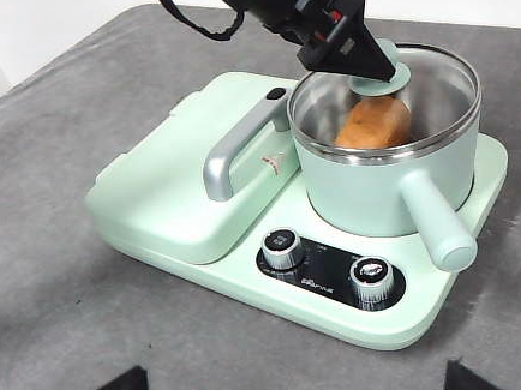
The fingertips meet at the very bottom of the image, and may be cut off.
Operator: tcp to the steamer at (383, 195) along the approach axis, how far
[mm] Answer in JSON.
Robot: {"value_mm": 310}
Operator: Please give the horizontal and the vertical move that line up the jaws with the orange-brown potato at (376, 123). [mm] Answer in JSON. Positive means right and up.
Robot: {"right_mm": 65, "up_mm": 12}
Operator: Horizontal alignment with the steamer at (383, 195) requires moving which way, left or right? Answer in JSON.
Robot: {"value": "right"}
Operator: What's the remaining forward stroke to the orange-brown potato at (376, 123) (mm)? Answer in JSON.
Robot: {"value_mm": 342}
